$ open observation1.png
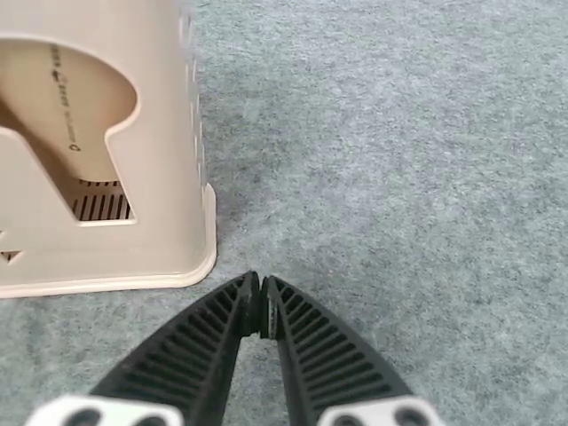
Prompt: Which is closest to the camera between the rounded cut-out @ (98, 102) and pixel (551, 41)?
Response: The rounded cut-out @ (98, 102)

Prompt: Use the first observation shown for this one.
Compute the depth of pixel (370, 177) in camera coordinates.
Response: 23 centimetres

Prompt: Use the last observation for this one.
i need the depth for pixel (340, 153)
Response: 24 centimetres

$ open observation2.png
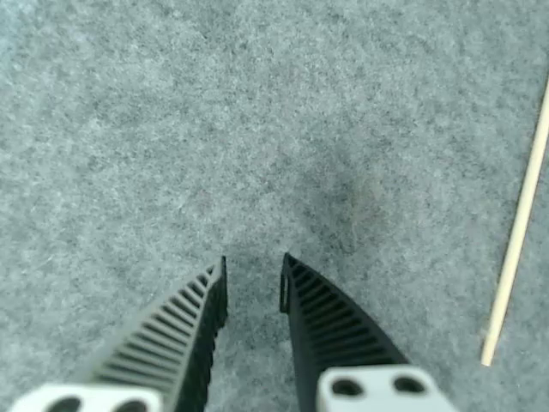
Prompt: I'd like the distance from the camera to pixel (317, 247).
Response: 15 centimetres

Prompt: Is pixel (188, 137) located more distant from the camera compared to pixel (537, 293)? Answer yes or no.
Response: No

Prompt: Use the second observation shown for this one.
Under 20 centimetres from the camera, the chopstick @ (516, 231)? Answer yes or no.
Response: Yes

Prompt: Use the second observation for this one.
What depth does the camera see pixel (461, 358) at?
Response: 16 centimetres

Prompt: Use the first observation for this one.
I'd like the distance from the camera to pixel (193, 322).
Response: 11 centimetres

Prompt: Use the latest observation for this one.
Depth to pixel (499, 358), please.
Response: 16 centimetres

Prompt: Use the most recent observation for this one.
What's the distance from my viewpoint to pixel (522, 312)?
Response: 17 centimetres

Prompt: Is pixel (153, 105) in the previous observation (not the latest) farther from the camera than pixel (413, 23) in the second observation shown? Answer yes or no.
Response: No

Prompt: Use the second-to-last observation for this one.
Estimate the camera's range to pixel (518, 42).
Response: 30 centimetres

